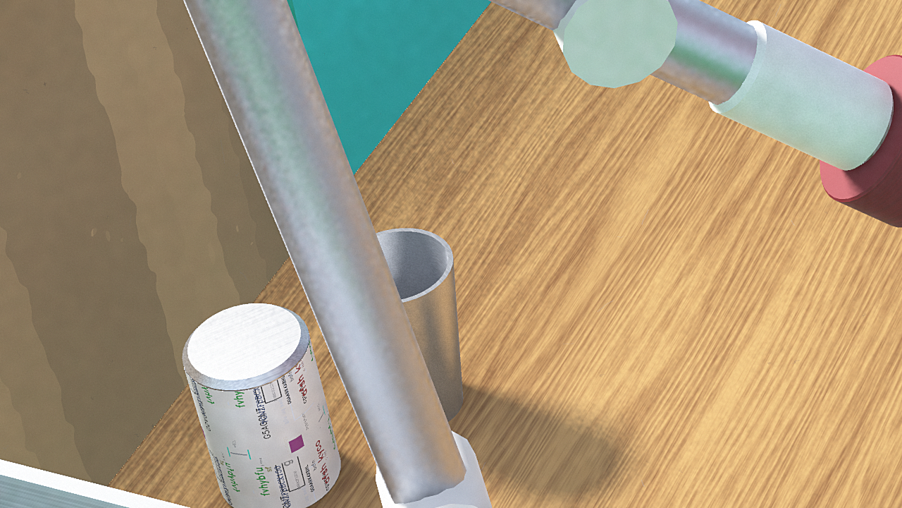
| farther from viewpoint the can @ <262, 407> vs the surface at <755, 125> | The can @ <262, 407>. |
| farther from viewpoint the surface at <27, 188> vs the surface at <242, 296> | The surface at <242, 296>. |
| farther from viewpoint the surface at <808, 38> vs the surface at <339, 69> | The surface at <339, 69>. |
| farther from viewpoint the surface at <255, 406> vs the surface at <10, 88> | The surface at <10, 88>. |
